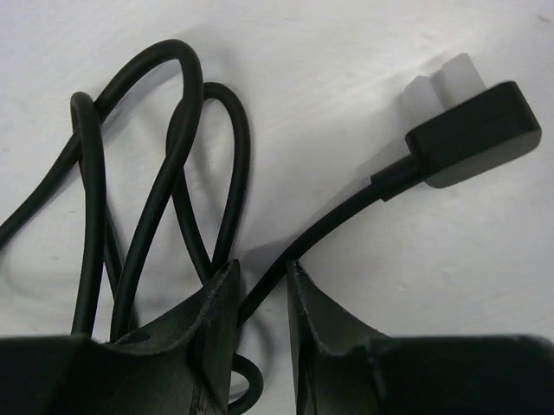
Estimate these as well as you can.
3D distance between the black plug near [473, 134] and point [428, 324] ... 3 in
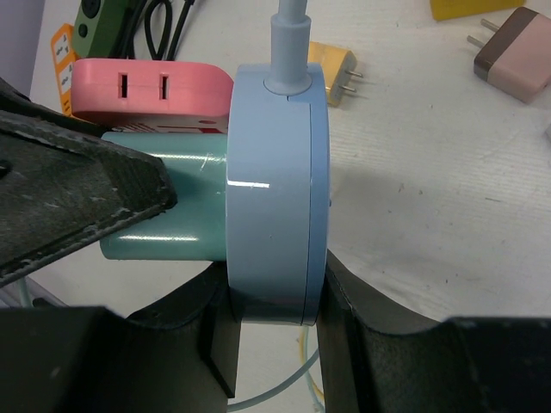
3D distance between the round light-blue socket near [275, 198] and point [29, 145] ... 2 in
